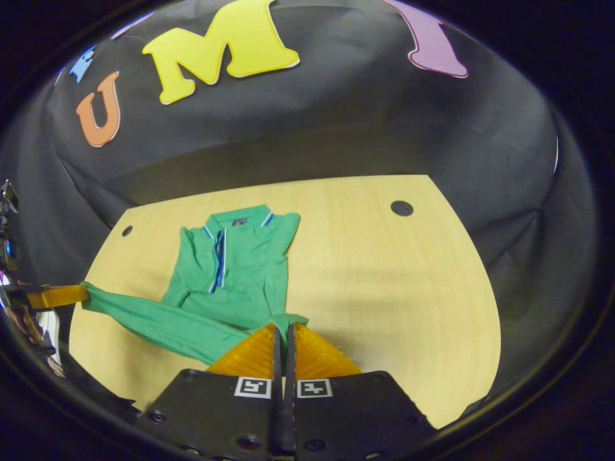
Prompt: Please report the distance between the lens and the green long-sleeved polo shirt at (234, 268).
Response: Approx. 353 millimeters.

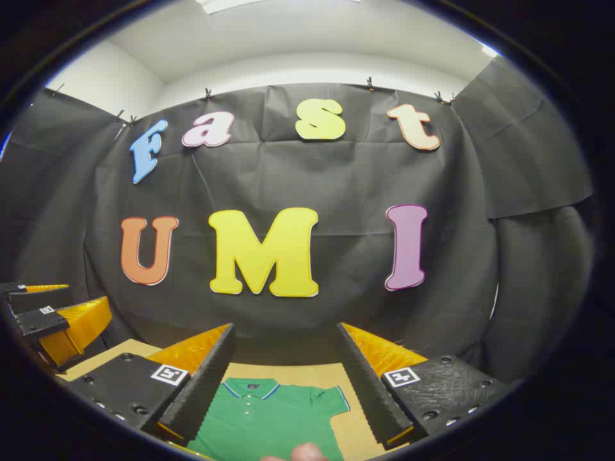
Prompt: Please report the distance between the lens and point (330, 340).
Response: Approx. 600 millimeters.

